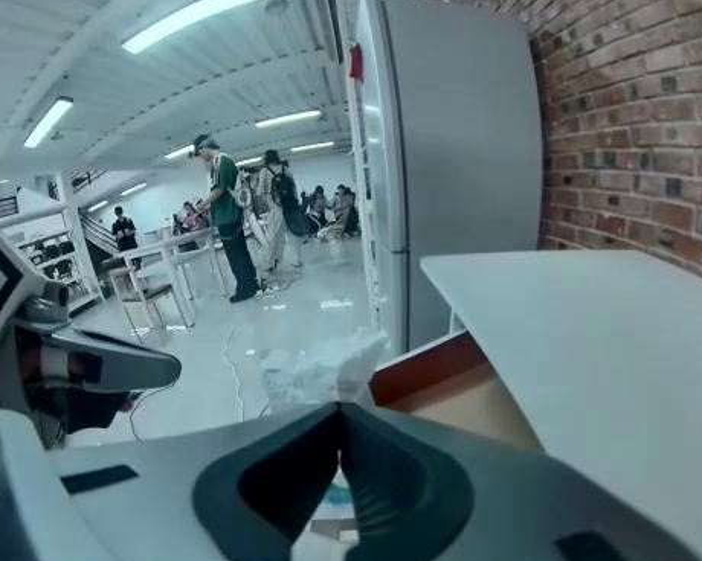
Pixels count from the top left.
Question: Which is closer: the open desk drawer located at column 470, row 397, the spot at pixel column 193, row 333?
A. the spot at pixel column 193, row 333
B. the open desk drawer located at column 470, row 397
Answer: B

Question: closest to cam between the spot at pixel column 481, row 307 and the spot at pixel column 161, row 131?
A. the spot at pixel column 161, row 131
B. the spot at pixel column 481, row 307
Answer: B

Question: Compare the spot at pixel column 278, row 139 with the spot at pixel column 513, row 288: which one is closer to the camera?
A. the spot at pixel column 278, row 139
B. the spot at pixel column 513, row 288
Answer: B

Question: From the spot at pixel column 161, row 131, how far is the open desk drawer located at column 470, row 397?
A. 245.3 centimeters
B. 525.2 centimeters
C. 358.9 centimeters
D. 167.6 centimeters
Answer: B

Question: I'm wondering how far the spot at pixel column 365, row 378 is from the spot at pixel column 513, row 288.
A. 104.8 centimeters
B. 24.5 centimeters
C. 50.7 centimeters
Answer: B

